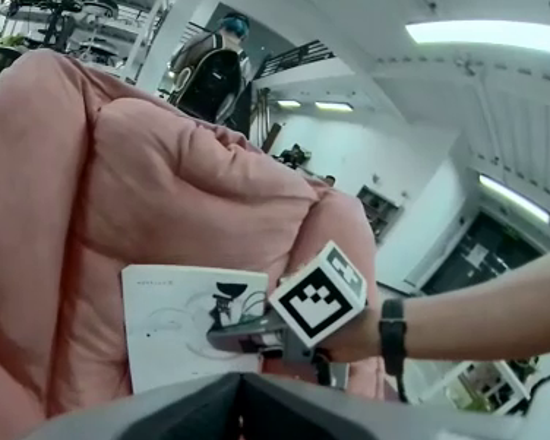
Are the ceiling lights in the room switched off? No, the ceiling lights are on.
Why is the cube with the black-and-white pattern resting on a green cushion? The cushioned surface behind the cube is pink, not green.
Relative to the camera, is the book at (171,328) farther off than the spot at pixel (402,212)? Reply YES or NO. NO
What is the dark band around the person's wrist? It looks like a watch or wristband.
